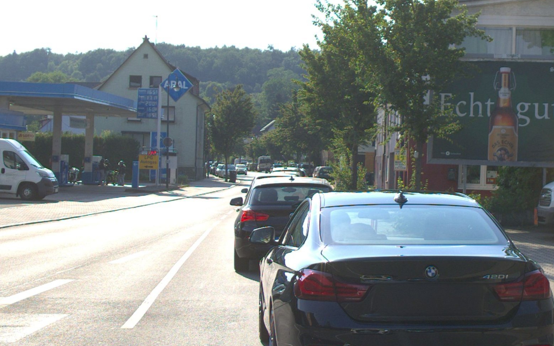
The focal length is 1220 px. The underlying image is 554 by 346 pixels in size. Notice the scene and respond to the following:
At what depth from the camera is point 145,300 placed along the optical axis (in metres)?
14.3

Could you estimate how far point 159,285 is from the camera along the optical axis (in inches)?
637

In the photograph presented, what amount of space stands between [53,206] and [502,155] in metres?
18.3

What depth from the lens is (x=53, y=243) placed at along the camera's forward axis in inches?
972

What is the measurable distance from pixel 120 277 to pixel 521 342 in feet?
36.5

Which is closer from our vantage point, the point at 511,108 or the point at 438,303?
the point at 438,303

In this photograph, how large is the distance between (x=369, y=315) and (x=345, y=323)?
15 cm

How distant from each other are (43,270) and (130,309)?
17.9 feet

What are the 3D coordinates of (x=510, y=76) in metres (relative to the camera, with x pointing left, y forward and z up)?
(-5.93, 30.96, 2.44)

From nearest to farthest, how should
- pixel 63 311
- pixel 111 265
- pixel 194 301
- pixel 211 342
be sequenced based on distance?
pixel 211 342, pixel 63 311, pixel 194 301, pixel 111 265

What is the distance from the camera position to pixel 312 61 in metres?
49.1

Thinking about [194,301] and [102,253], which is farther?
[102,253]

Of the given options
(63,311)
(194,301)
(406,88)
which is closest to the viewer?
(63,311)

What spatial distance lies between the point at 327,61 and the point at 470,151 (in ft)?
57.5

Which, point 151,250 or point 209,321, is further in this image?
point 151,250

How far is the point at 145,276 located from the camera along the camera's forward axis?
17380mm

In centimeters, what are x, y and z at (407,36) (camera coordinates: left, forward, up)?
(-302, 2816, 314)

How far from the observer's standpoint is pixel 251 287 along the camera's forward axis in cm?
1597

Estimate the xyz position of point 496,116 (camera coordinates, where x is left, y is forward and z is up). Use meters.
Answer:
(-5.59, 30.99, 1.44)

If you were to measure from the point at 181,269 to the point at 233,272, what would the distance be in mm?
885

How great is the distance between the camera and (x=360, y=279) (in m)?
6.88

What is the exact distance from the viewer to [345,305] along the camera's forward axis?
6965 millimetres

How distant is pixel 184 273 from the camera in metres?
18.1
